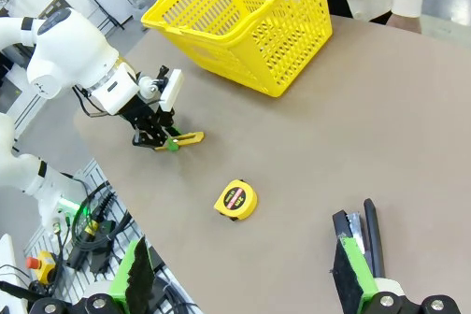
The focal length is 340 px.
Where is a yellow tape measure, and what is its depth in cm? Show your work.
Position in the image: (236, 202)
Edge pixels: (228, 216), (248, 185)
Apparent span = sqrt((248 - 228)^2 + (216 - 185)^2) = 37 px
Actual span: about 5.6 cm
Depth = focal length * actual span / apparent span = 340 * 5.6 / 37 = 51.5 cm
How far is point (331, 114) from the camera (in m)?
0.544
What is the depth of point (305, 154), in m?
0.528
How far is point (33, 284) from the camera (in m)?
0.849
